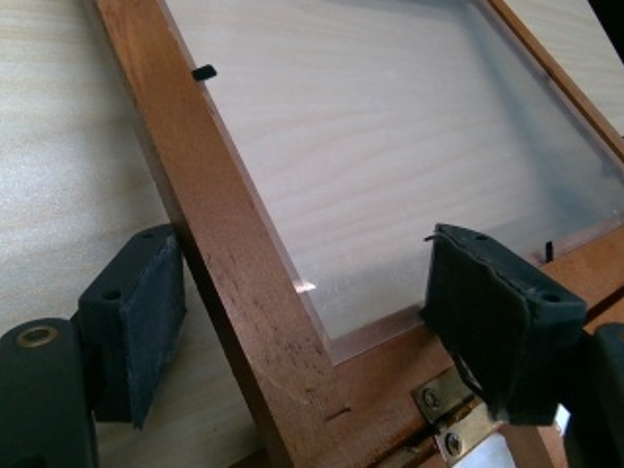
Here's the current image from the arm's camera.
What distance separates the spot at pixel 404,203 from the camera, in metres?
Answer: 0.187 m
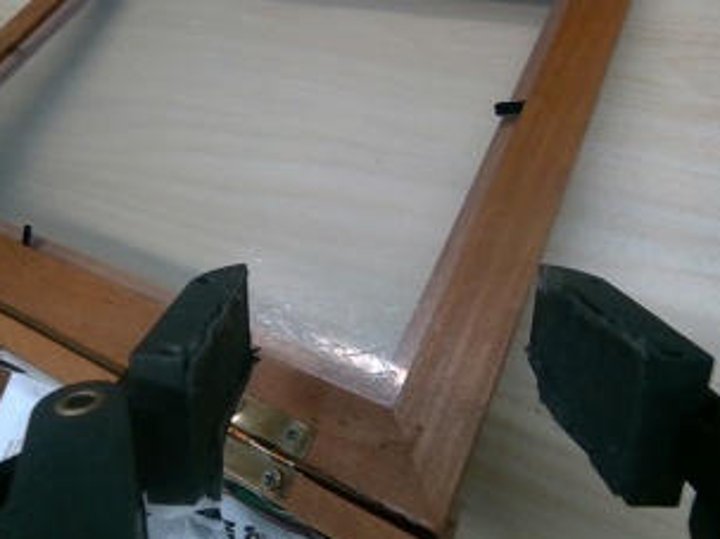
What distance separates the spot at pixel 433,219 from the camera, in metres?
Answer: 0.174 m
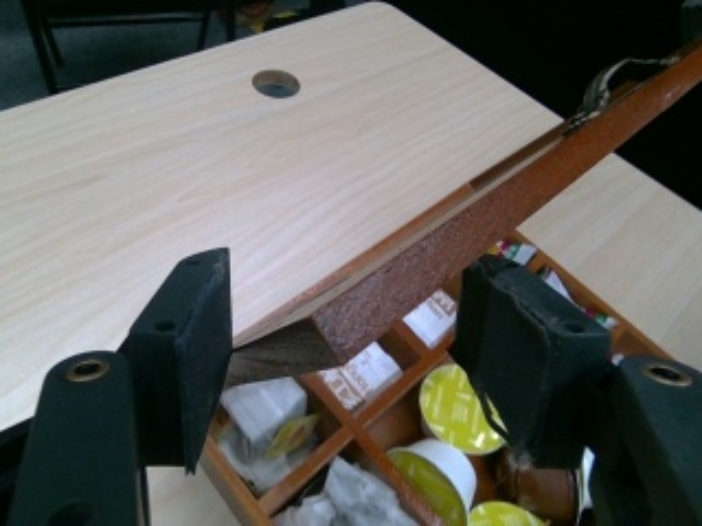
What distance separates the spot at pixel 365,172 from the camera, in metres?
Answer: 0.435 m
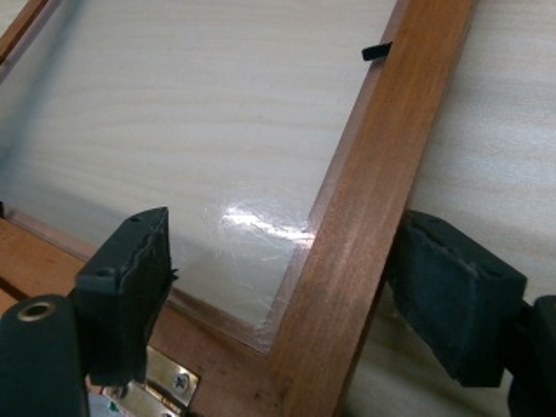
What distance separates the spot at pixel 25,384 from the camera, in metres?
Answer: 0.047 m
